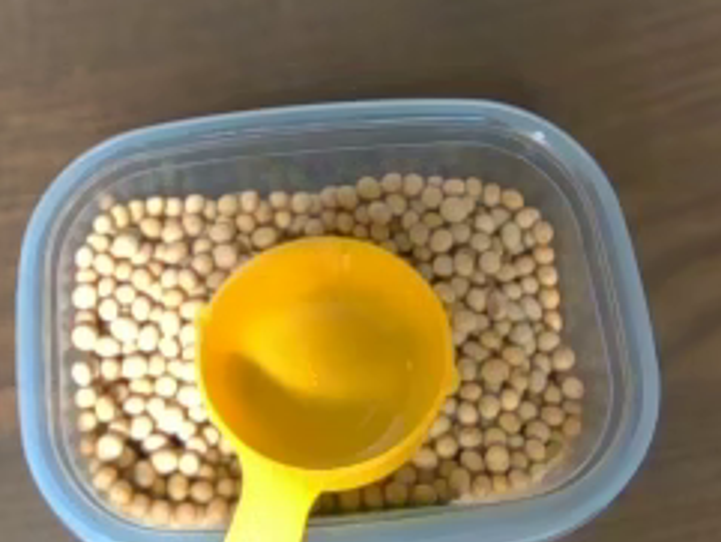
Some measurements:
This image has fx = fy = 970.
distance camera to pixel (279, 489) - 9 in
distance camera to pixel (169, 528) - 9 in
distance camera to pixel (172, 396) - 10 in
